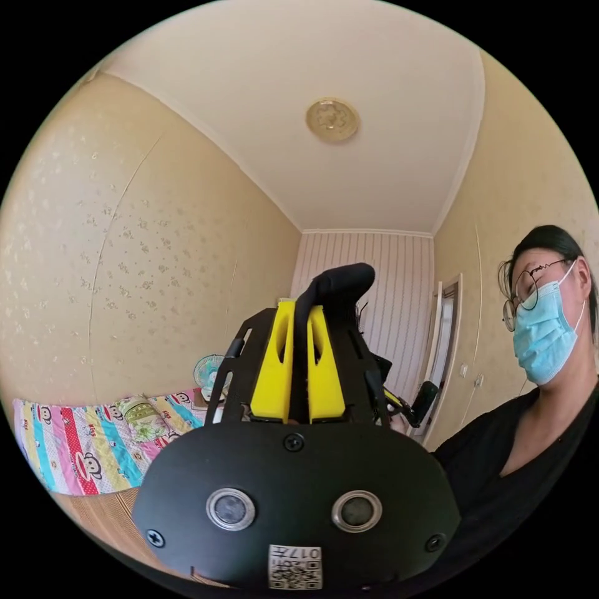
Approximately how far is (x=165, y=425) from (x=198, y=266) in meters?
1.548

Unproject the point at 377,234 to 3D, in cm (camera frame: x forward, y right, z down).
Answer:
(250.9, 120.2, -113.7)

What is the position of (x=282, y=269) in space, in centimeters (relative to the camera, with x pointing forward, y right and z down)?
(275.6, -31.5, -59.3)

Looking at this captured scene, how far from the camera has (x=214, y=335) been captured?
187.5 cm

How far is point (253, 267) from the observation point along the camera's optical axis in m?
2.240

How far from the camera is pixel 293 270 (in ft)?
9.972

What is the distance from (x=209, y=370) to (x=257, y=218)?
1.953 meters

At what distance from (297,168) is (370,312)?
2137 millimetres

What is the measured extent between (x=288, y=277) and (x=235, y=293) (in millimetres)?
1091

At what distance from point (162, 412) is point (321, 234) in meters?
3.290

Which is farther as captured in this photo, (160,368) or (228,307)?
(228,307)

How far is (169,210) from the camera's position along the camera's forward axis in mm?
1197

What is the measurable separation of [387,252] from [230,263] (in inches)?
88.10

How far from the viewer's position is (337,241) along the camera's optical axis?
2.766m

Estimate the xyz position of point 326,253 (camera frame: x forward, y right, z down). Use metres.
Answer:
(2.816, 0.401, -0.885)

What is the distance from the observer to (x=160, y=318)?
4.375ft

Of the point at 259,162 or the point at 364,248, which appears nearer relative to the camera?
the point at 259,162

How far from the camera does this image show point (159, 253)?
1.226m

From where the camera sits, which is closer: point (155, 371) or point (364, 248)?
point (155, 371)

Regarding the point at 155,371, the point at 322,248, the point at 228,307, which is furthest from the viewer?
the point at 322,248

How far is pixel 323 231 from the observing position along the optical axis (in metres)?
2.894

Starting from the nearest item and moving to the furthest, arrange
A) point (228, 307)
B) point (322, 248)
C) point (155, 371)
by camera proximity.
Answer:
point (155, 371)
point (228, 307)
point (322, 248)

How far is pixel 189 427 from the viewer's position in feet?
3.601
